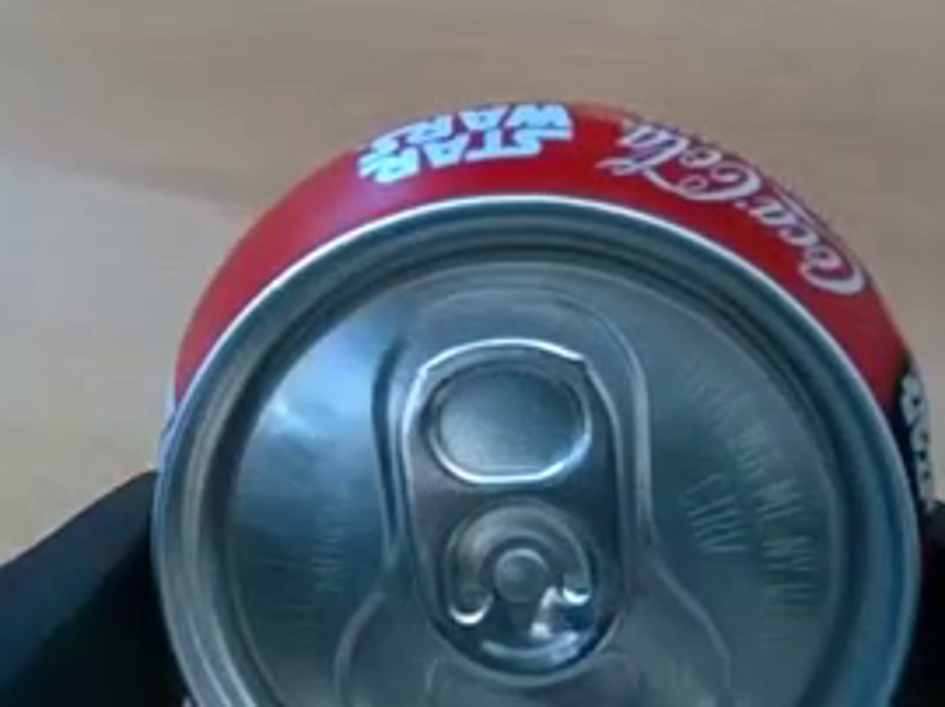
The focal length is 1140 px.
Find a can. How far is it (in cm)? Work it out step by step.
Location: (547, 491)
Edges: (162, 454), (917, 558)
Size in the image = √((917 - 162)² + (558 - 454)²) = 762 px
Physical size ≈ 5.5 cm
Depth = focal length × physical size / size in the image = 1140 × 5.5 / 762 = 8.2 cm
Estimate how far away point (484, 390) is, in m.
0.08
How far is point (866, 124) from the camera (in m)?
0.19
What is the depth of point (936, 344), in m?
0.19
